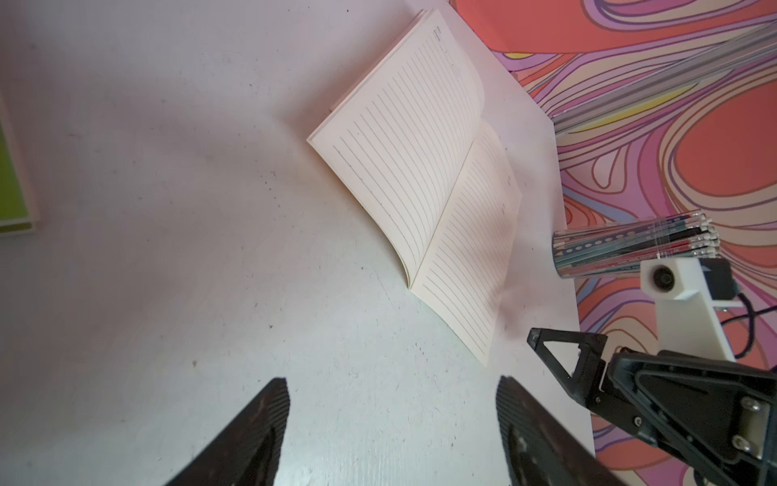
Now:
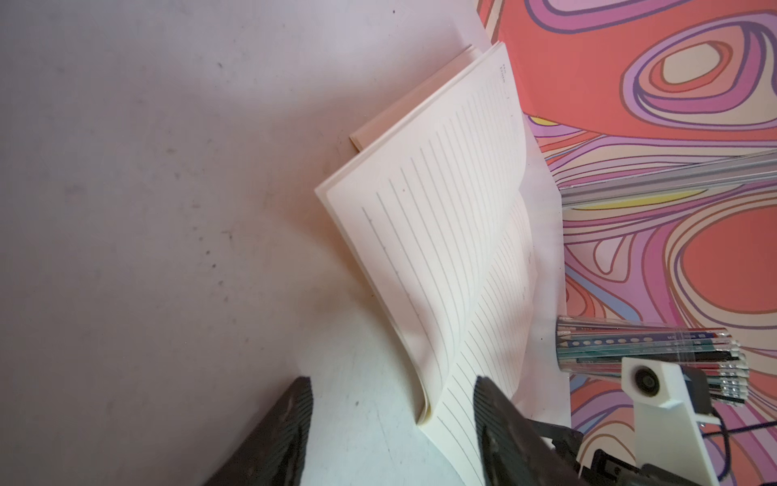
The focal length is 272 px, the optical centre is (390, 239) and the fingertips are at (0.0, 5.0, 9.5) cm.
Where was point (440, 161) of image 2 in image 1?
[387, 112]
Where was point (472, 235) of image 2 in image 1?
[426, 160]
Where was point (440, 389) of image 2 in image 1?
[417, 264]
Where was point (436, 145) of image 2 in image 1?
[384, 97]
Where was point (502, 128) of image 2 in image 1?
[444, 76]
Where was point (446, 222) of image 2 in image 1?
[399, 151]
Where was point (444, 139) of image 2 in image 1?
[389, 97]
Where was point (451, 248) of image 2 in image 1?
[411, 166]
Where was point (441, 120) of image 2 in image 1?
[386, 80]
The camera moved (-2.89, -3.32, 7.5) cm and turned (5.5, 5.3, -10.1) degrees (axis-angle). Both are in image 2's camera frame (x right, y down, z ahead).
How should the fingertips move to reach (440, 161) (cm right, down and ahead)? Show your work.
Match in image 1: (387, 112)
Lens distortion: small
Without the rotation = (387, 112) rotated by (-5.5, -5.3, 10.1) degrees = (382, 141)
Shift in x = 382 − 440 = -58 px
Pixels from centre = 382 − 390 = -8 px
Depth = (focal length × move right − pixels from centre × move ahead) / shift = (272 × (-2.89) − (-8) × 7.5) / (-58) = (-786.08 − (-60)) / (-58) = -726.08 / (-58) = 12.5 cm
Right of the camera ≈ 2.3 cm
Down from the camera ≈ -3.3 cm
From the fingertips = (right, down, depth) − fingertips = (2.3, -3.3, 12.5) − (0.0, 5.0, 9.5) = (2.3, -8.3, 3.0) cm
Would closing now pinch that exact spot? no
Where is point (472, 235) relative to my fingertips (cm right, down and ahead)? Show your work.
Match in image 1: (426, 160)
Lens distortion: small
Without the rotation = (426, 160) rotated by (-5.5, -5.3, 10.1) degrees = (411, 193)
Shift in x = 411 − 472 = -61 px
Pixels from centre = 411 − 390 = 21 px
Depth = (focal length × move right − pixels from centre × move ahead) / shift = (272 × (-2.89) − 21 × 7.5) / (-61) = (-786.08 − 157.5) / (-61) = -943.58 / (-61) = 15.5 cm
Right of the camera = (x − centre x) × depth / focal length = (472 − 390) × 15.5 / 272 = 4.7 cm
Down from the camera = (y − centre y) × depth / focal length = (235 − 239) × 15.5 / 272 = -0.2 cm
From the fingertips = (right, down, depth) − fingertips = (4.7, -0.2, 15.5) − (0.0, 5.0, 9.5) = (4.7, -5.2, 6.0) cm
Would closing now pinch that exact spot? no
